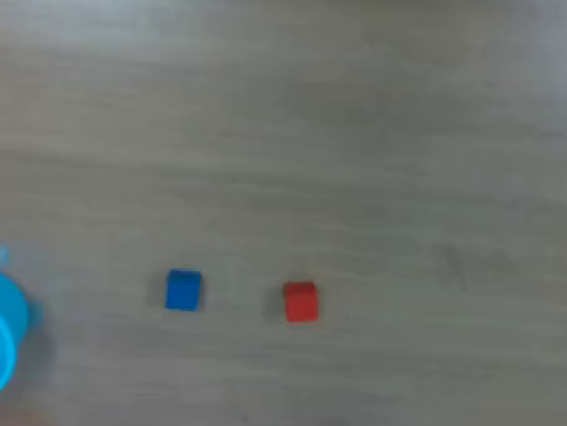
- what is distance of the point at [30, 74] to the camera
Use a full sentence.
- The point at [30, 74] lies at roughly 57.6 centimeters from the camera.
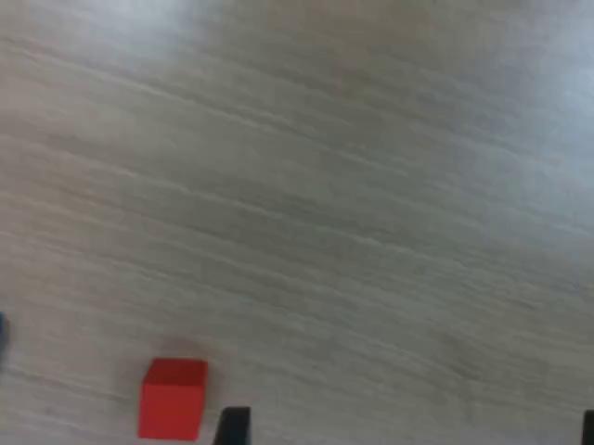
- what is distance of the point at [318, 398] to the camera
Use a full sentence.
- The point at [318, 398] lies at roughly 27.0 centimeters from the camera.
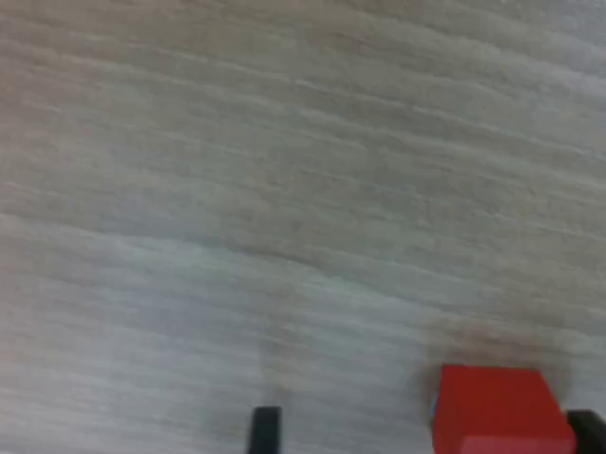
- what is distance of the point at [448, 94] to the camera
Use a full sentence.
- The point at [448, 94] lies at roughly 12.4 centimeters from the camera.
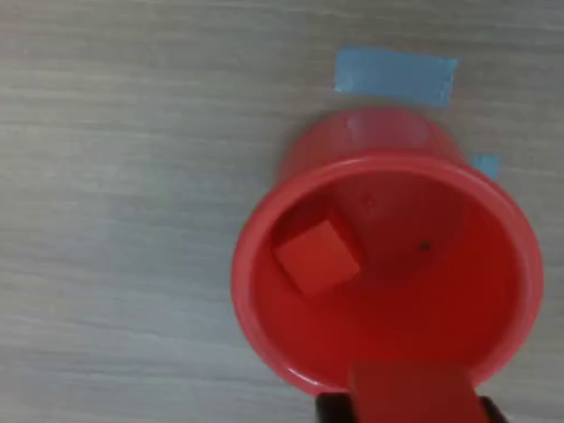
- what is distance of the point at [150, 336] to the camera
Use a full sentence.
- The point at [150, 336] lies at roughly 31.8 centimeters from the camera.
